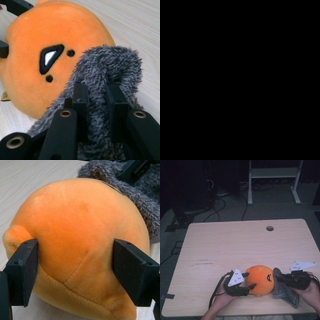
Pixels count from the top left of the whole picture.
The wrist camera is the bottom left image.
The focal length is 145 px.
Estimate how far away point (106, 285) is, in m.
0.089
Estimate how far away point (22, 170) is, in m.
0.414
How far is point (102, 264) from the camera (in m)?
0.089
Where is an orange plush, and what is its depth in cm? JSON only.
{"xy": [78, 242], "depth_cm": 8.7}
